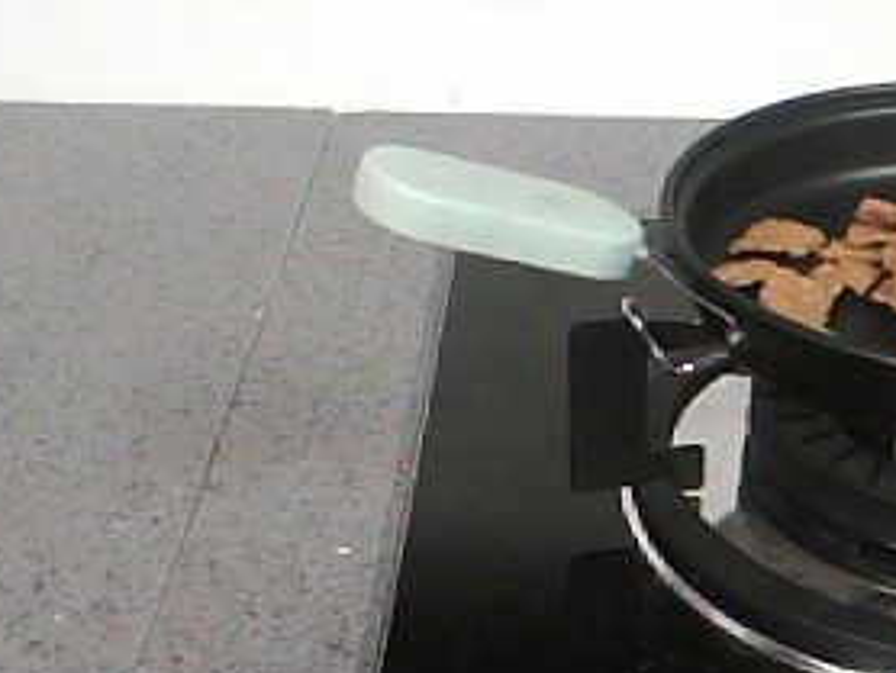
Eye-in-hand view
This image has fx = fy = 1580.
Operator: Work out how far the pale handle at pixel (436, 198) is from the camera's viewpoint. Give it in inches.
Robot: ~13 in.
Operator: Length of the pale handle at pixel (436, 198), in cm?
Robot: ~6 cm.
